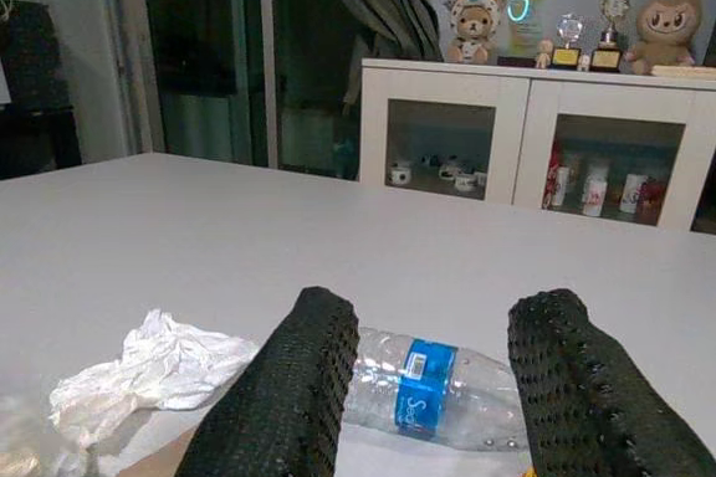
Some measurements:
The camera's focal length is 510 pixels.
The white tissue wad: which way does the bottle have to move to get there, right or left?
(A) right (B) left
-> (B)
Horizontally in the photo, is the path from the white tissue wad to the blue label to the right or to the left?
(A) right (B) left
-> (A)
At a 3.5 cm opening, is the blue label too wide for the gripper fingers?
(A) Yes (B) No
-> (B)
